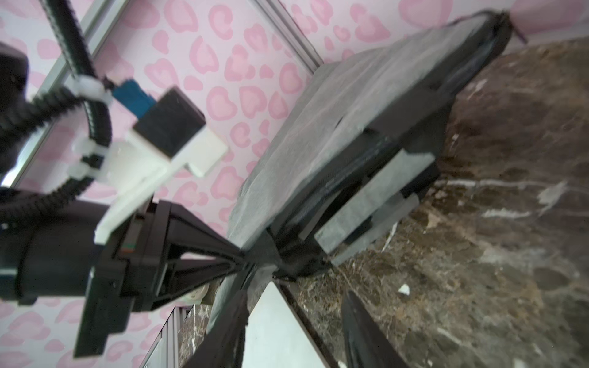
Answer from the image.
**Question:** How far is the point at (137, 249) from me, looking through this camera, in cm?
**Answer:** Estimated at 11.8 cm.

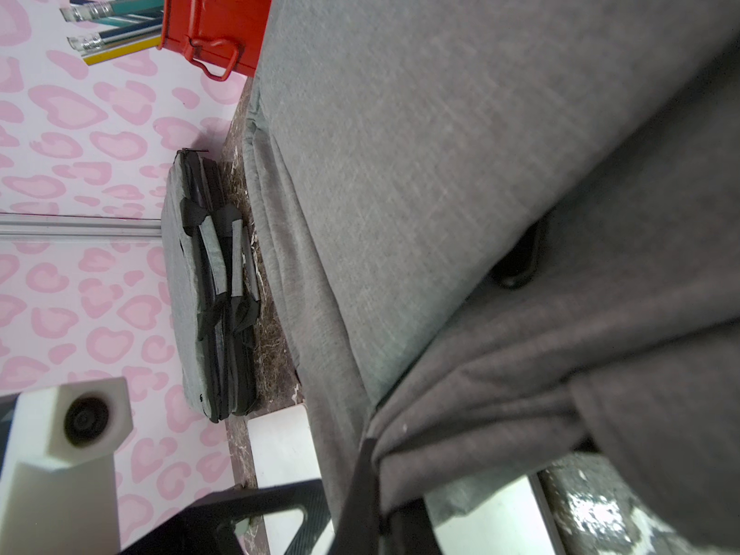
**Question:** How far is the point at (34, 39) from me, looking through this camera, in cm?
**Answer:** Estimated at 36.5 cm.

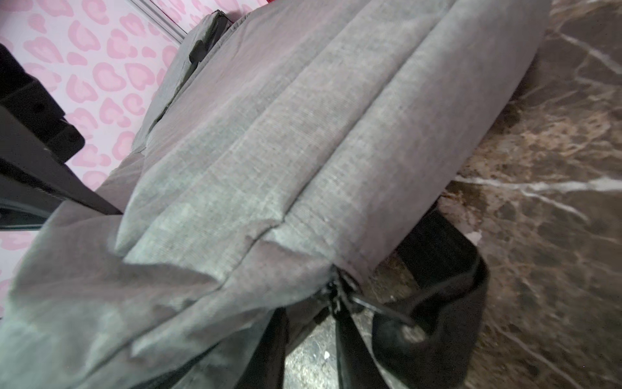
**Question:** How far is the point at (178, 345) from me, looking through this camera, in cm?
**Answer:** Estimated at 6.1 cm.

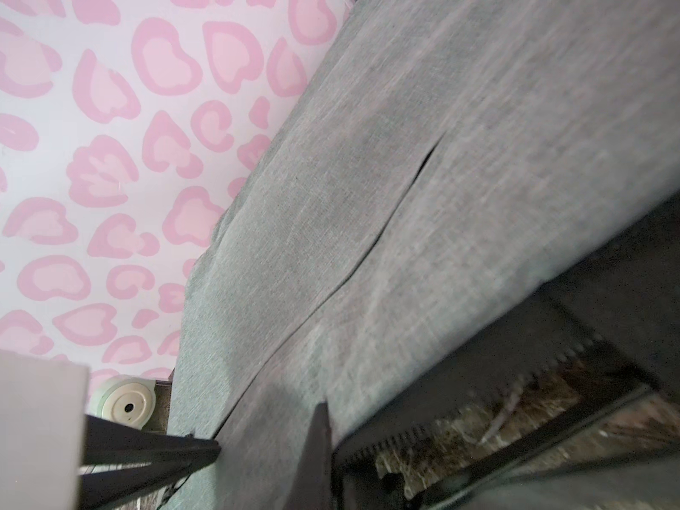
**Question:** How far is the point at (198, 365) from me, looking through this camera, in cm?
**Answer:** Estimated at 21.2 cm.

